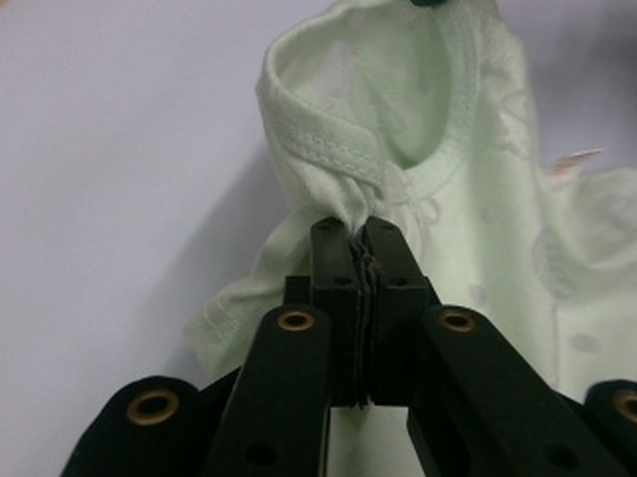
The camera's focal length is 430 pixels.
Does the point at (299, 128) sit beyond the 180 mm mark from the camera? Answer yes or no. Answer: No
Find the real distance, not the image one, between the point at (299, 128) and the point at (190, 307). (Unit: mm) No need to be exact. Answer: 109
Which is farther away in this picture, the point at (190, 307) or the point at (468, 72)? Answer: point at (190, 307)
What's the depth of the point at (480, 78) in this frame? (Unit: mm) No need to be exact. Answer: 152
How far is the point at (468, 72) located from the point at (140, 223)? (Unit: mm) No need to be exact. Answer: 158
